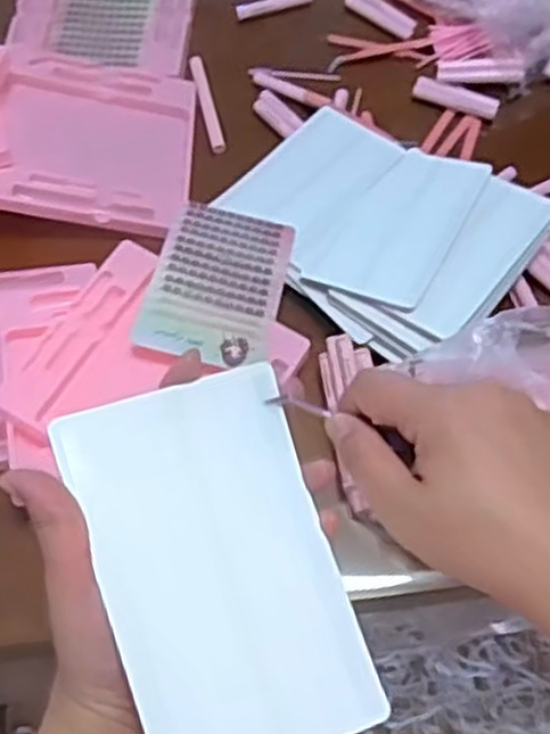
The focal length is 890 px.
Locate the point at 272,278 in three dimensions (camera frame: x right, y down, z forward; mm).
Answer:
(-2, -77, 777)

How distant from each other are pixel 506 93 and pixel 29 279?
0.527m

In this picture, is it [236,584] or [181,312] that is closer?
[236,584]

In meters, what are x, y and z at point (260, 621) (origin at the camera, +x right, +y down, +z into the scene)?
(-0.007, 0.114, 0.389)

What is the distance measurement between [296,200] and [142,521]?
20.09 inches

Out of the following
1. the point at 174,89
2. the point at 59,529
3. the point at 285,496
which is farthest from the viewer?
the point at 174,89

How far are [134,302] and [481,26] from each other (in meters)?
0.497

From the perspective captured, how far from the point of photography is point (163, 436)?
39.8cm

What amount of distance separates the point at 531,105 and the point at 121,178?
1.527 feet

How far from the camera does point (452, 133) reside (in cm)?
91.4

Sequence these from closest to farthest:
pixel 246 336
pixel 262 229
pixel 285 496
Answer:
pixel 285 496
pixel 246 336
pixel 262 229

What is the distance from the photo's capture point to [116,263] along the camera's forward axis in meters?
0.762

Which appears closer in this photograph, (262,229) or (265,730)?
(265,730)

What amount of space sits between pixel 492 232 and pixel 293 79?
290 mm

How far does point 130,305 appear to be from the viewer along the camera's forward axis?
744 millimetres

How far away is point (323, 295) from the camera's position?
2.562ft

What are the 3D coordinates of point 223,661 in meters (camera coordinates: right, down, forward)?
(-0.022, 0.128, 0.378)

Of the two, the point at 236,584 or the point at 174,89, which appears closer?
the point at 236,584

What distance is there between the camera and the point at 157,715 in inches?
14.12

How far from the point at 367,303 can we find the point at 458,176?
0.521ft

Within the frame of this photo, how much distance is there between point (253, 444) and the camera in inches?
16.21

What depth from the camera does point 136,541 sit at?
384 mm

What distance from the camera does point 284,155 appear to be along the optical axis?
0.877 m
